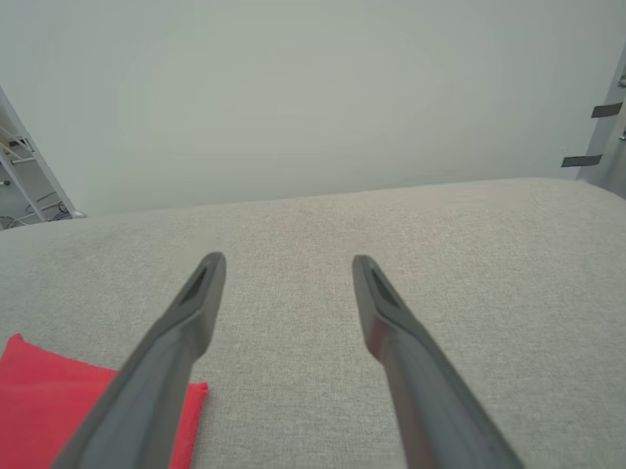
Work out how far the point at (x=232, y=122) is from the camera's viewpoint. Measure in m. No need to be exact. Around 0.63 metres.
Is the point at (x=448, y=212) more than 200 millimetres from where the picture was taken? yes
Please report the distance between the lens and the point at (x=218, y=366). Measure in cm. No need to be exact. The depth is 26 centimetres.
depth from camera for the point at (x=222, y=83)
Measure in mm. The camera is 585 millimetres from the point at (x=222, y=83).
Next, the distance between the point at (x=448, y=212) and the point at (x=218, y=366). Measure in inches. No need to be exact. Around 12 inches, point to point.
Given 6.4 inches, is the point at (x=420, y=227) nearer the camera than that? no
